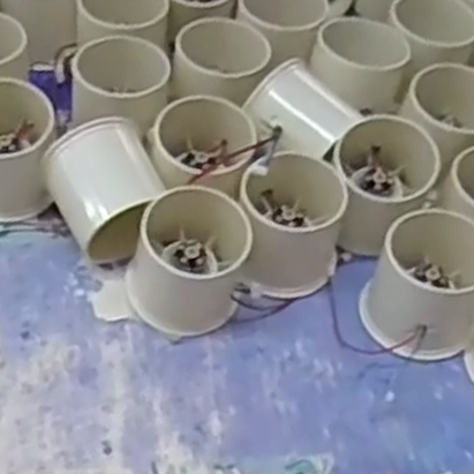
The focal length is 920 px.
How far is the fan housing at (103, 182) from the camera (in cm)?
46.3
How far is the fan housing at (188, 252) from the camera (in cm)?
45.1
